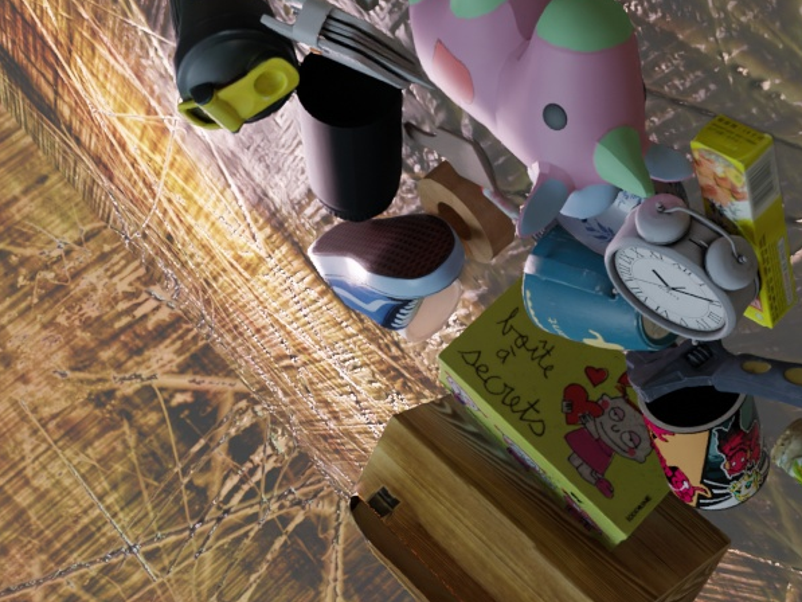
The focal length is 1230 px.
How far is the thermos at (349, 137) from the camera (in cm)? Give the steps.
Edge pixels: (342, 64), (347, 221)
Actual span across the line of sight ~ 13.7 cm
Span in the image = sqrt((347 - 342)**2 + (221 - 64)**2) = 157 px
Distance from the camera = focal length * actual span / span in the image = 1230 * 13.7 / 157 = 107.3 cm
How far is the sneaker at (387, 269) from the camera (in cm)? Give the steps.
Edge pixels: (308, 254), (465, 254)
Actual span across the line of sight ~ 14.3 cm
Span in the image = 465 - 308 = 157 px
Distance from the camera = focal length * actual span / span in the image = 1230 * 14.3 / 157 = 112.0 cm
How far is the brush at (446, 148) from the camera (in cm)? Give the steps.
Edge pixels: (404, 122), (497, 185)
Actual span across the line of sight ~ 9.4 cm
Span in the image = sqrt((497 - 404)**2 + (185 - 122)**2) = 112 px
Distance from the camera = focal length * actual span / span in the image = 1230 * 9.4 / 112 = 103.2 cm
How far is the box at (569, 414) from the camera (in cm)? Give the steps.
Edge pixels: (476, 317), (667, 496)
Actual span across the line of sight ~ 22.5 cm
Span in the image = sqrt((667 - 476)**2 + (496 - 317)**2) = 262 px
Distance from the camera = focal length * actual span / span in the image = 1230 * 22.5 / 262 = 105.6 cm
